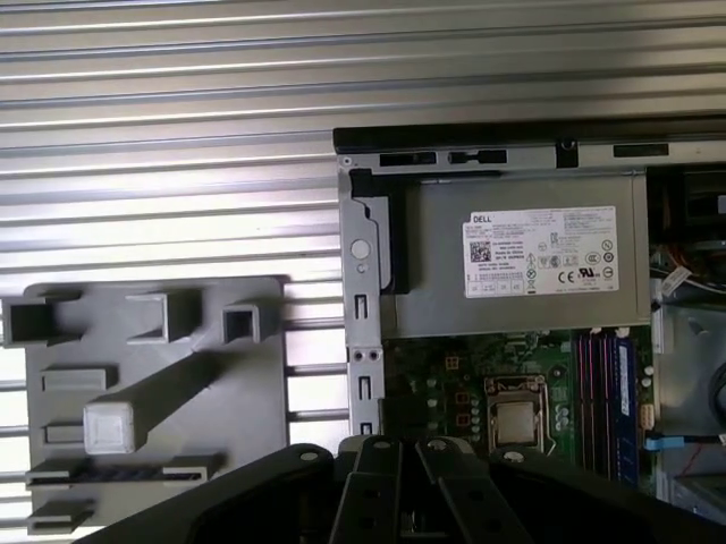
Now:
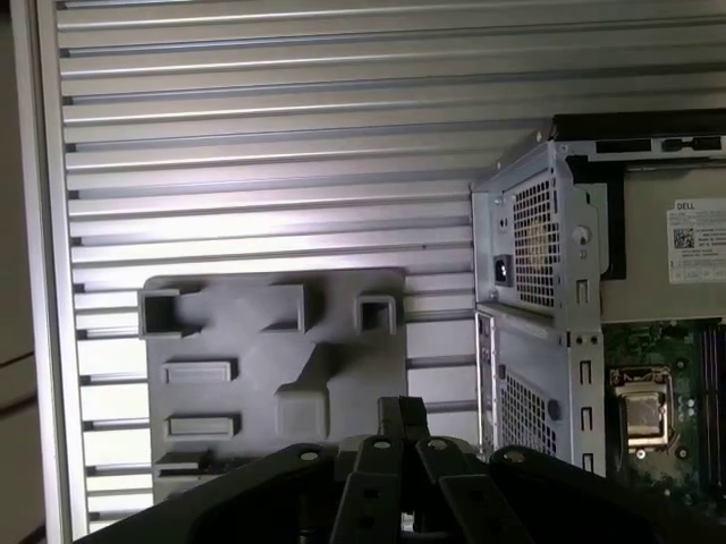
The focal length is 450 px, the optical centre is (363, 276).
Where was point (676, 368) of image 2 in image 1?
[553, 377]
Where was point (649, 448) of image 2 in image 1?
hidden
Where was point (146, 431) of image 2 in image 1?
[24, 439]
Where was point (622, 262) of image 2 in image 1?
[404, 277]
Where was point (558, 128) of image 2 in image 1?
[338, 142]
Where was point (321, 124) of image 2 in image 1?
[198, 132]
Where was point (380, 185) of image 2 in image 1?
[257, 193]
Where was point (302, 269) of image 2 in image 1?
[181, 277]
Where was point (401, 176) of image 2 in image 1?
[277, 183]
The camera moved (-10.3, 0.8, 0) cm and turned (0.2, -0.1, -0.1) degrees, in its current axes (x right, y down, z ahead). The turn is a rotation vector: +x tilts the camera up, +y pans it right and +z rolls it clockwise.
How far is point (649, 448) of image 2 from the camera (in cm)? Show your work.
Same point in image 1: hidden, so can't triangulate
Depth by eye: about 36.7 cm
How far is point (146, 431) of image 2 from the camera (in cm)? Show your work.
Same point in image 1: (24, 439)
Lens distortion: small
Corrected for the turn = (24, 439) rotated by (-0.2, 0.1, 0.1) degrees = (25, 440)
Parallax in x = 25 - 146 = -121 px
Pixels from centre = 25 - 363 = -338 px
Depth = (focal length * move right - pixels from centre * move ahead) / parallax = (450 * (-10.3) - (-338) * 0) / (-121) = (-4635 - 0) / (-121) = -4635 / (-121) = 38.3 cm
